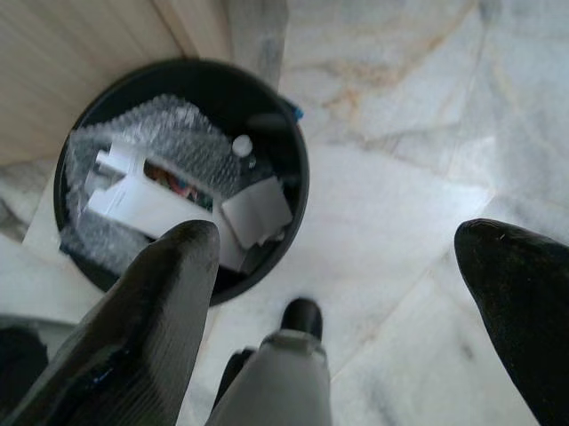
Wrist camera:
Q1. I'd like the distance from the camera to the white carton at (152, 206).
A1. 476 millimetres

Q2. As seen in the photo, which lies farther from the camera: pixel (43, 162) or the folded white card at (259, 211)?
A2. pixel (43, 162)

Q3. What's the camera depth reading for the small white cap at (242, 145)?
A3. 544 millimetres

Q4. Determine whether pixel (455, 198) is positioned farther from the camera than pixel (244, 280). Answer yes or no.
A4. yes

Q5. How far off is pixel (154, 287) from whoever took this picture?
A5. 63 millimetres

Q6. Estimate the distance from the camera to pixel (34, 17).
A6. 369 millimetres

Q7. Estimate the camera's range to pixel (413, 366).
A7. 611 millimetres

